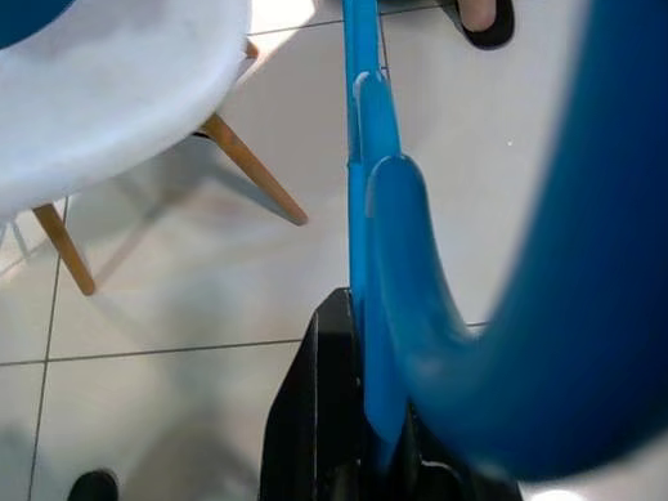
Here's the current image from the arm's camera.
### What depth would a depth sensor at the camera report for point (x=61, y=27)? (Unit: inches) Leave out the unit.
18.9

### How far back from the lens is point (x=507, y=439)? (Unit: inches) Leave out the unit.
2.1

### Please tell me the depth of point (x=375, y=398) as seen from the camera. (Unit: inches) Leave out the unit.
2.7

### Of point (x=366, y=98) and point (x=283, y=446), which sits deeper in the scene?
point (x=366, y=98)

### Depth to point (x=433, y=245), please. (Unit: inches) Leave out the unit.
2.7

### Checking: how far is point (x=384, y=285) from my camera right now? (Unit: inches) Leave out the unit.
2.5

